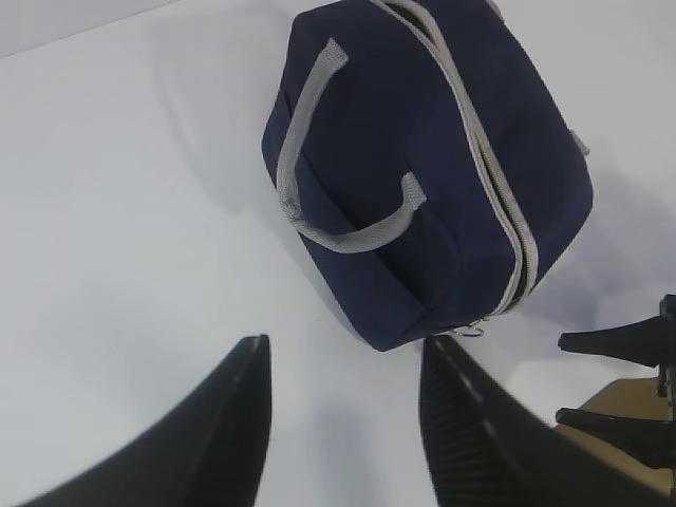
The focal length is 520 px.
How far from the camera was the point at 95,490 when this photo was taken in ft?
0.206

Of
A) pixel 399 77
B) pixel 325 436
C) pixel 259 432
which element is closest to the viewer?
pixel 259 432

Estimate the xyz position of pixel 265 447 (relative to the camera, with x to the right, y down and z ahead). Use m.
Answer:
(-0.016, 0.046, 0.113)

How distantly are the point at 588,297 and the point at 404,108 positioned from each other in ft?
1.108

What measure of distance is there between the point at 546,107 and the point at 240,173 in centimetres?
29.4

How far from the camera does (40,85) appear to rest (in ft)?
1.724

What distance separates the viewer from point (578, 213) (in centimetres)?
35.9

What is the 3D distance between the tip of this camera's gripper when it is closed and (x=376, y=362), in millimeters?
374

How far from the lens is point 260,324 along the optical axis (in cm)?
47.8

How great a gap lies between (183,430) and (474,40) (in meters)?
0.360

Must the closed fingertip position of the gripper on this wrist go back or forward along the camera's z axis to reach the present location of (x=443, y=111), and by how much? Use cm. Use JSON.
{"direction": "forward", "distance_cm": 20.9}

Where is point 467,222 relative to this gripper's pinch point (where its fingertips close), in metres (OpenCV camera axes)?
(0.079, -0.044, 0.207)

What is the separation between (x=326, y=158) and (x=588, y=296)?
33.2cm

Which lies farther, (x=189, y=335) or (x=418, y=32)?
(x=189, y=335)

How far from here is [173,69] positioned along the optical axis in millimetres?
557

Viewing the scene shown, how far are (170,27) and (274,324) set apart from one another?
1.138 feet

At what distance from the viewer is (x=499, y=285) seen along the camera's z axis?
1.158ft

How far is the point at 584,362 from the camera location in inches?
20.39

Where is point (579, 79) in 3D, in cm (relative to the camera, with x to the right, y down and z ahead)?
(29.5, -19.2, 64.2)

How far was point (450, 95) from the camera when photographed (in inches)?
12.95

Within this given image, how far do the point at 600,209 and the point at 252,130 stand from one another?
15.40 inches

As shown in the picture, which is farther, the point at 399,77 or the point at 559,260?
the point at 559,260

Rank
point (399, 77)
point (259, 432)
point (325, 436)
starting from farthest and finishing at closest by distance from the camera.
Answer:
1. point (325, 436)
2. point (399, 77)
3. point (259, 432)

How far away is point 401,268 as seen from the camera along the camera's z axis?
37.9cm

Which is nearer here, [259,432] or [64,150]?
[259,432]

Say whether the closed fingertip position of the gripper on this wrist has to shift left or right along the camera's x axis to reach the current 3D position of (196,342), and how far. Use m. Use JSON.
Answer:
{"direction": "left", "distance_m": 0.128}

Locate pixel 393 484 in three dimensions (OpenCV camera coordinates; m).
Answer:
(0.048, 0.214, 0.451)
